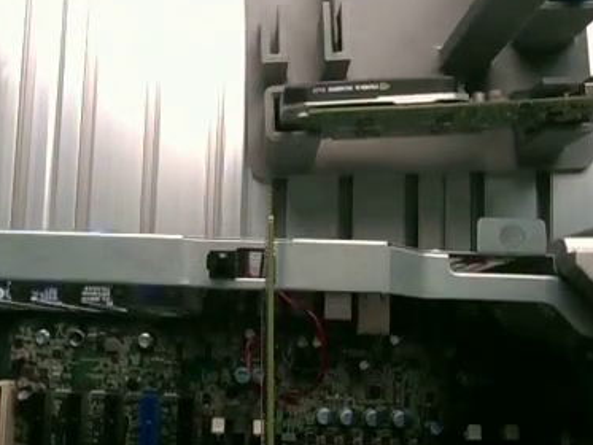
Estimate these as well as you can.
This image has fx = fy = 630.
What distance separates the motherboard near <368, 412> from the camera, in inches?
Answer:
Approx. 13.2 inches
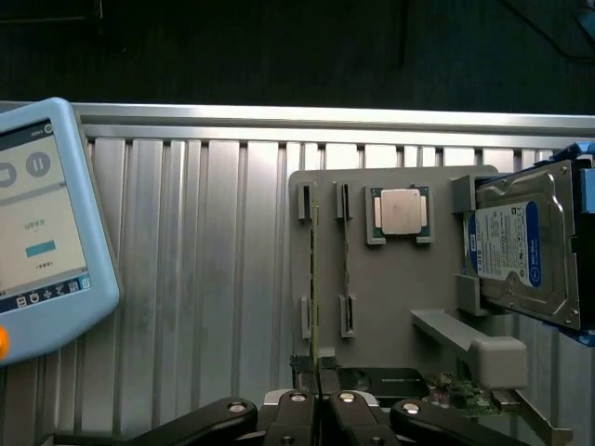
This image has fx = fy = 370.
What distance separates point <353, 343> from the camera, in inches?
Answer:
Approx. 14.0 inches
